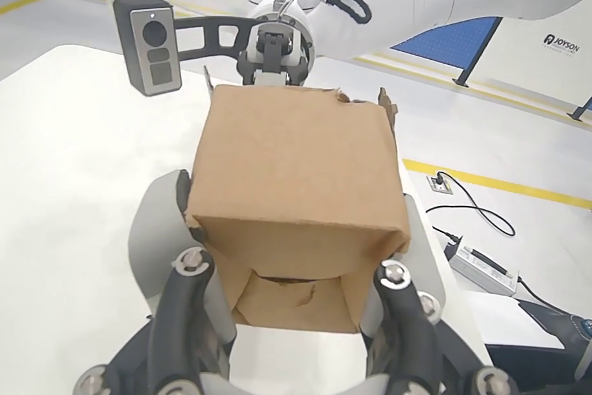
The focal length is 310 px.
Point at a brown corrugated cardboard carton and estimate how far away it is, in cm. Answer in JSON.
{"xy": [297, 203], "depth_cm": 9.6}
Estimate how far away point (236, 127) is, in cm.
11.4
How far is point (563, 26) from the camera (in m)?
2.633
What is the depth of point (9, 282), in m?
0.221
